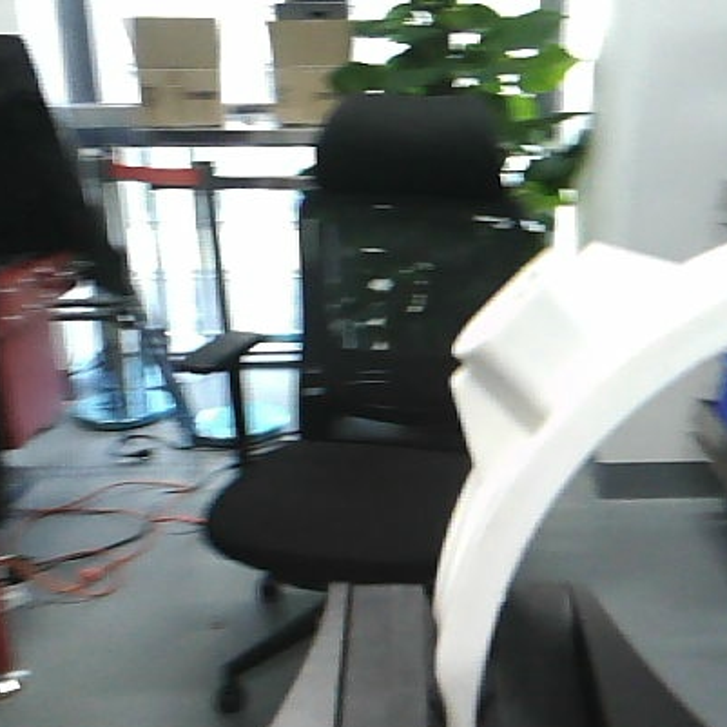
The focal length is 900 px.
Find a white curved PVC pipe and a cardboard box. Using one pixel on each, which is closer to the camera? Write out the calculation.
White curved PVC pipe: pixel (588, 334), depth ≈ 9.2 cm
Cardboard box: pixel (176, 49), depth ≈ 254.6 cm
Comparison: 9.2 < 254.6
Answer: white curved PVC pipe
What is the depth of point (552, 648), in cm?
9.0
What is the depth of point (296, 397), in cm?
190.5
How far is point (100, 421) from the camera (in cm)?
282.8
